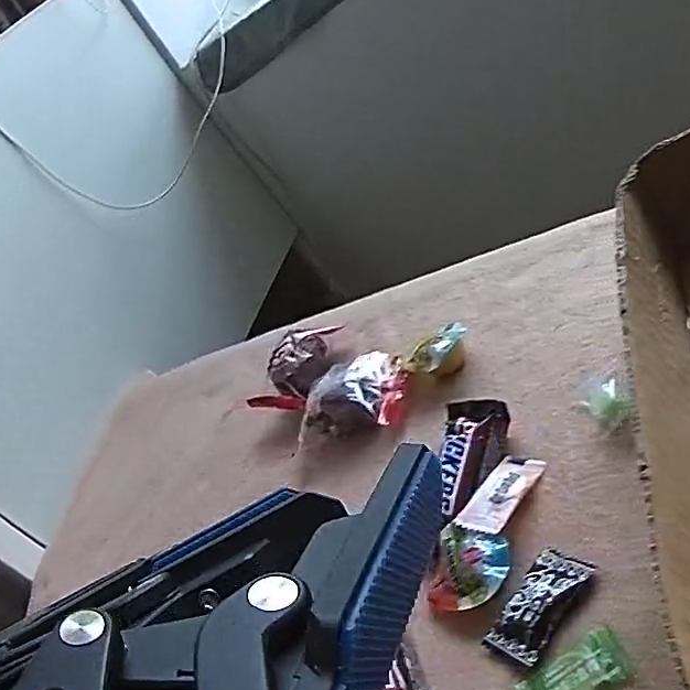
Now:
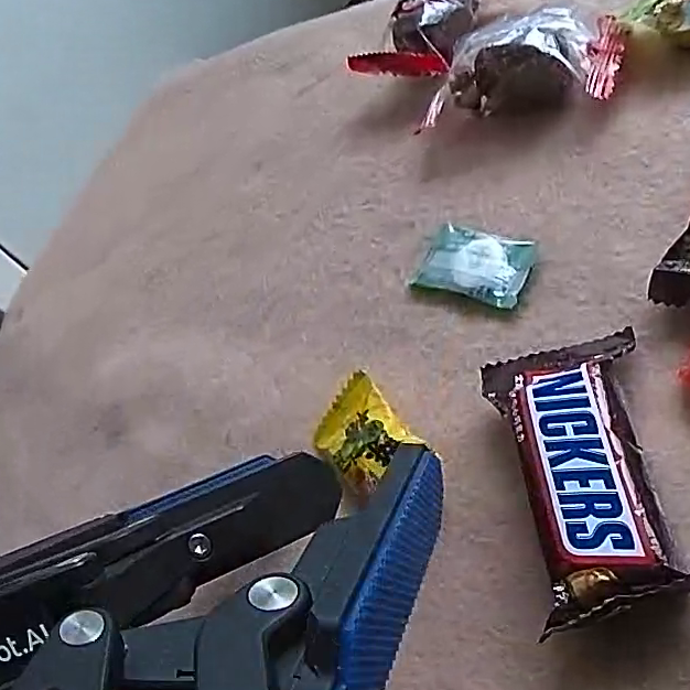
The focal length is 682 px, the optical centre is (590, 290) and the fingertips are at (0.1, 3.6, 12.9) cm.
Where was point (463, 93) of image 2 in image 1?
[316, 425]
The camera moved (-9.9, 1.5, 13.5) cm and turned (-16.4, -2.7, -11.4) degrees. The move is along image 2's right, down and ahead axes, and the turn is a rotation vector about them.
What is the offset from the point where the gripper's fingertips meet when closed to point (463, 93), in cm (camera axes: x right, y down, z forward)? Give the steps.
Same point in image 1: (316, 425)
Lens distortion: too large to triangulate
Estimated depth ≈ 25.3 cm
Right of the camera ≈ -4.9 cm
Down from the camera ≈ -7.6 cm
From the fingertips = (right, down, depth) - fingertips = (-4.9, -7.6, 25.3) - (0.1, 3.6, 12.9) = (-5.0, -11.2, 12.4) cm
Between the fingers? no
